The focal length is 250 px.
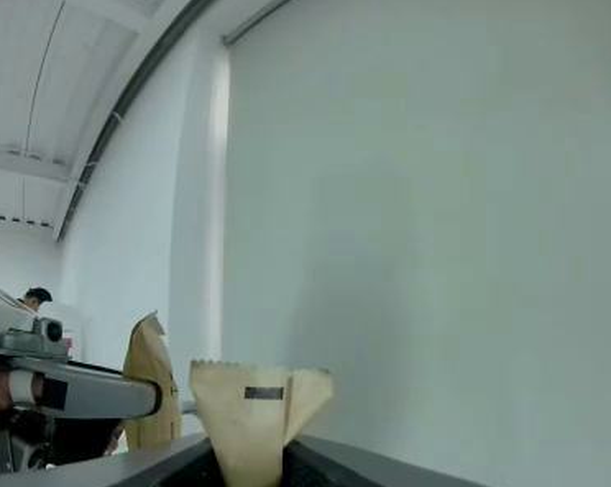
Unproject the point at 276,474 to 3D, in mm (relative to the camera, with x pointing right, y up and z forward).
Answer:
(-7, -83, 65)

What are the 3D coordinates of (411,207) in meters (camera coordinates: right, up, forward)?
(0.197, 0.071, 0.476)

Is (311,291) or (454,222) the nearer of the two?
(454,222)

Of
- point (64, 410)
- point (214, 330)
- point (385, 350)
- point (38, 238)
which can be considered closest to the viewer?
point (64, 410)

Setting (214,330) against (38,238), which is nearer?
(214,330)

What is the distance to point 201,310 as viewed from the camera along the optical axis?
2.057 feet

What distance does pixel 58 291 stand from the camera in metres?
2.444

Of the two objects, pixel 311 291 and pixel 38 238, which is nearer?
pixel 311 291

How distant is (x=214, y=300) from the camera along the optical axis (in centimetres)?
66.4

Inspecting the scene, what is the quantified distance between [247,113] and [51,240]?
395.5 centimetres

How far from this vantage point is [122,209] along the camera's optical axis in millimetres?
947

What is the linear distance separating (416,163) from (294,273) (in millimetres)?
337

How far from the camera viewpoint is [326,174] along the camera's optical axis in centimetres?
59.8

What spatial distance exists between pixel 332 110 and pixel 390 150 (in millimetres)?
208

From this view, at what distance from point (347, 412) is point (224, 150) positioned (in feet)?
2.864

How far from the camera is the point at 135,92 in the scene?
4.583 feet

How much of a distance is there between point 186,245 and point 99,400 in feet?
1.937

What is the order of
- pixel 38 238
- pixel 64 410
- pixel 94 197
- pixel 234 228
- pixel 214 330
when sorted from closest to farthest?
pixel 64 410, pixel 214 330, pixel 234 228, pixel 94 197, pixel 38 238

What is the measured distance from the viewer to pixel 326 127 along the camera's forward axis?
637 millimetres

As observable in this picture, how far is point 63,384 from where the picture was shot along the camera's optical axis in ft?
0.289

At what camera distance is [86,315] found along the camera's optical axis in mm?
1071

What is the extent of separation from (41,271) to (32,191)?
4.254 feet

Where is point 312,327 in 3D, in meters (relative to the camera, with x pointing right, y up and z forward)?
(0.019, -0.173, 0.503)
